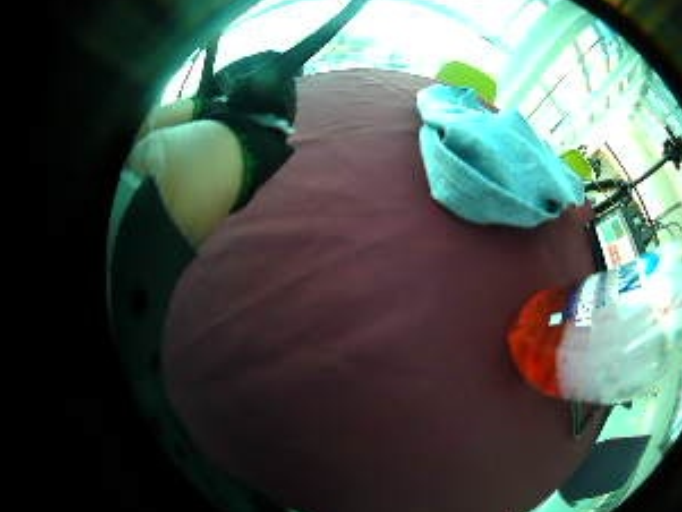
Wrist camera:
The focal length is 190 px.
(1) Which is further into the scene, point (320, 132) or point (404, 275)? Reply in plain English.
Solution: Of the two, point (320, 132) and point (404, 275), the farther is point (320, 132).
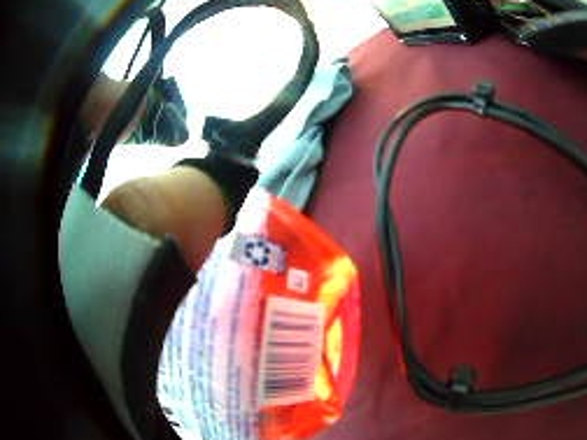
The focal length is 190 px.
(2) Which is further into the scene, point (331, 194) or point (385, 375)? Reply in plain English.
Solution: Of the two, point (331, 194) and point (385, 375), the farther is point (331, 194).
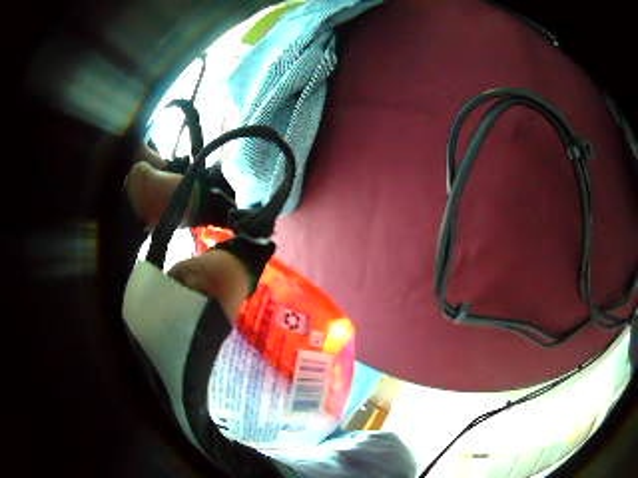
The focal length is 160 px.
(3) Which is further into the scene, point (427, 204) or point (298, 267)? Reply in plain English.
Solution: Of the two, point (427, 204) and point (298, 267), the farther is point (298, 267).
